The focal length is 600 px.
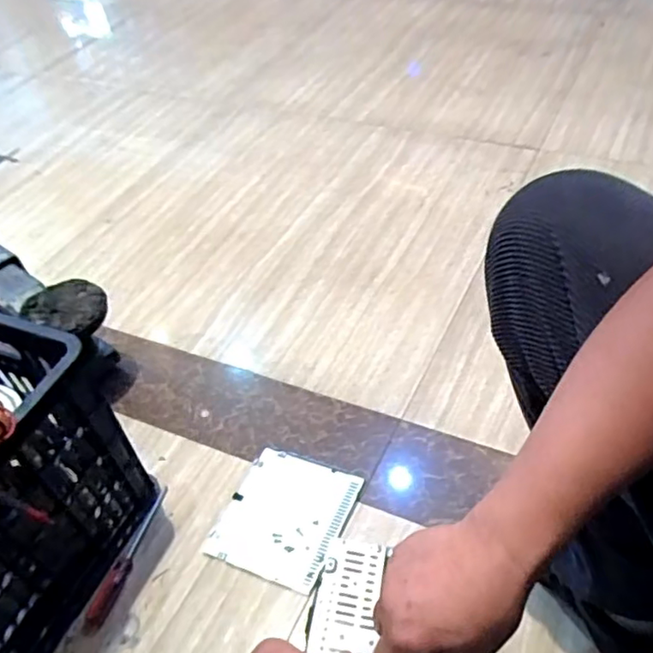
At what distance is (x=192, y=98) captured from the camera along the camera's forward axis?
1773 mm

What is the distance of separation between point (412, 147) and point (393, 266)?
0.440 metres

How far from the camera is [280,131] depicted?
1.582m

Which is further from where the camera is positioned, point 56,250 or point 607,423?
point 56,250

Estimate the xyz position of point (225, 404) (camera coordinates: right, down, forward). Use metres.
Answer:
(-0.157, 0.125, 0.937)

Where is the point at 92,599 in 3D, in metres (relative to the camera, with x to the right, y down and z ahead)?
(-0.287, 0.335, 0.704)

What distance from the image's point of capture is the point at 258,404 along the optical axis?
927mm

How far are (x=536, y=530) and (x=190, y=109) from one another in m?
1.636

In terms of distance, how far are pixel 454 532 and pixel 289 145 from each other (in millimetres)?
1289

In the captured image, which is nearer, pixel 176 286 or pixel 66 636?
pixel 66 636

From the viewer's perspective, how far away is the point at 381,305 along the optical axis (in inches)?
42.20

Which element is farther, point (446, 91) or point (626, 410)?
point (446, 91)

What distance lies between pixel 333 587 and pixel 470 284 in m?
0.715

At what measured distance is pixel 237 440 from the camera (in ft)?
2.896

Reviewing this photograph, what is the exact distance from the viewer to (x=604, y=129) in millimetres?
1485

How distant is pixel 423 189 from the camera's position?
1.329m

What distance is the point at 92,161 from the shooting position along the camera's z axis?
1.587m

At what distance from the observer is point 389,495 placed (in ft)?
2.588

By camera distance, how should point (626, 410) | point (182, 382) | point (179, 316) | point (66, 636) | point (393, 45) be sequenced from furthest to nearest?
point (393, 45)
point (179, 316)
point (182, 382)
point (66, 636)
point (626, 410)

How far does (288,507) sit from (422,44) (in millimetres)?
1676

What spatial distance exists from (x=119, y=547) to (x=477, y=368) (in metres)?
0.582

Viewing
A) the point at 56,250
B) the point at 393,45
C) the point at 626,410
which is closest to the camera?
the point at 626,410

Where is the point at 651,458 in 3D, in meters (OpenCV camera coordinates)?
(0.188, 0.076, 0.336)
